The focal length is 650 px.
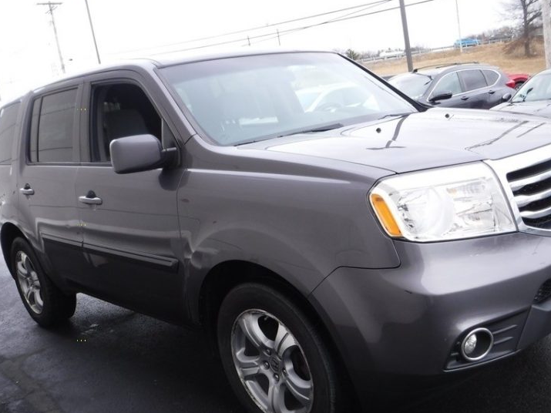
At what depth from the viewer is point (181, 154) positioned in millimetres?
3347

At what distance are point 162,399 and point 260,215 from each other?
1582 millimetres

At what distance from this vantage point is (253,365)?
312cm

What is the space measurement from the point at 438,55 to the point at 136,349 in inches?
2690

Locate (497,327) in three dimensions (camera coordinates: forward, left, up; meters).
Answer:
(2.40, -0.83, -0.45)

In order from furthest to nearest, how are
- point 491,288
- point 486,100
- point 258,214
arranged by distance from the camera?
1. point 486,100
2. point 258,214
3. point 491,288

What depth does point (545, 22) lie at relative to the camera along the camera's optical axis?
28672 millimetres

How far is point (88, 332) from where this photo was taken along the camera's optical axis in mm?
5268

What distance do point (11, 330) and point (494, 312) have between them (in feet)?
15.0

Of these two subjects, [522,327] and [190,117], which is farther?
[190,117]

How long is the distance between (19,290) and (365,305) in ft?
13.7

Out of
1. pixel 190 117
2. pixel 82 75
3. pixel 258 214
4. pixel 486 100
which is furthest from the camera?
pixel 486 100

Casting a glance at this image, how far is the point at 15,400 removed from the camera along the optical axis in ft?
13.6

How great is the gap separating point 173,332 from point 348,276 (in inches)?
109

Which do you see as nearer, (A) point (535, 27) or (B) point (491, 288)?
(B) point (491, 288)

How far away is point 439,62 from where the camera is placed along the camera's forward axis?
189ft

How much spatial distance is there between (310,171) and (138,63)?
156 centimetres

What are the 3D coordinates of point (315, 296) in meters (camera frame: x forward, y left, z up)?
(2.57, -0.16, -0.36)

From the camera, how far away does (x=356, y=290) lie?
2.46 meters

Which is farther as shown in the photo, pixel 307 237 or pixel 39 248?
pixel 39 248

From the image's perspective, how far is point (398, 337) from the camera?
2386mm

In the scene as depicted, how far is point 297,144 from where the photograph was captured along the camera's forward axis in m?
3.16

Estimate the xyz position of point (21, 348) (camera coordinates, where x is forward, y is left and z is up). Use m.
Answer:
(5.14, 2.00, -1.12)
